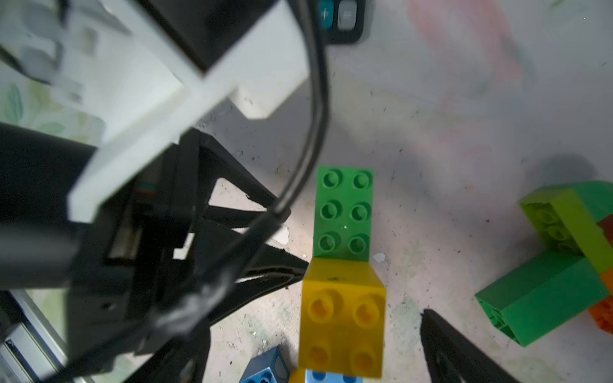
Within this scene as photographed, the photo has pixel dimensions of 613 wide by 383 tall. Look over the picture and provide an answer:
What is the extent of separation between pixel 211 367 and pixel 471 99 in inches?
14.19

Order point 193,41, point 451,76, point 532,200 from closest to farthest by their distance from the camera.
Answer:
point 193,41, point 532,200, point 451,76

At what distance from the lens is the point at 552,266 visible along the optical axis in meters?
0.180

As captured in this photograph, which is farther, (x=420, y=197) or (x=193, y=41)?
(x=420, y=197)

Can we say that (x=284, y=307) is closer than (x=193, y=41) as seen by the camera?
No

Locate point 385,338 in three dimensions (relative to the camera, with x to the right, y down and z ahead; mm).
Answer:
(74, 128, 212)

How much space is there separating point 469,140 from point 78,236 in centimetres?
27.5

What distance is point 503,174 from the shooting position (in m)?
0.207

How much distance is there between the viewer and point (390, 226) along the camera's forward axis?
21.2 cm

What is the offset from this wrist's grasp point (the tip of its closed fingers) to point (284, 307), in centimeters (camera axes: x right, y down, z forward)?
(-2.5, 5.1, 12.1)

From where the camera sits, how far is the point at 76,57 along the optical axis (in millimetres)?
57

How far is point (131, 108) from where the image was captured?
0.063 metres

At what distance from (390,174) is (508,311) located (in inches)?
5.47

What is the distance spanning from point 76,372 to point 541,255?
0.316 meters

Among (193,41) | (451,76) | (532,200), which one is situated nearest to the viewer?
(193,41)

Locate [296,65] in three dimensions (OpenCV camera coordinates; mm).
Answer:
(-4, -35, 61)

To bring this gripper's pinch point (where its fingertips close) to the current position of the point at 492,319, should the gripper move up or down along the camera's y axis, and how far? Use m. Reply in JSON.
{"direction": "down", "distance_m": 0.053}

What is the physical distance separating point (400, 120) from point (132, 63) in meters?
0.212

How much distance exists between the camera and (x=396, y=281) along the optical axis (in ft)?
0.687

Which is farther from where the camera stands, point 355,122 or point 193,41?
point 355,122

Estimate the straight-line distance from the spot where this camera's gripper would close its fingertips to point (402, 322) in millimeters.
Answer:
155

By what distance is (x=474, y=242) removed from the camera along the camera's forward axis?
0.676 feet

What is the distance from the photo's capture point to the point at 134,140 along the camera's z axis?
58 millimetres

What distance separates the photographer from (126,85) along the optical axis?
6.2 centimetres

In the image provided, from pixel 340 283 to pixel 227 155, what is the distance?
0.092 metres

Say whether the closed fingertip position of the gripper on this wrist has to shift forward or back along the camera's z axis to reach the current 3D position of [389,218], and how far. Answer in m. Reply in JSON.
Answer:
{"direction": "forward", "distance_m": 0.117}

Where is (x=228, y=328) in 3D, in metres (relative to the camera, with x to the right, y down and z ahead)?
(-0.083, 0.123, 0.219)
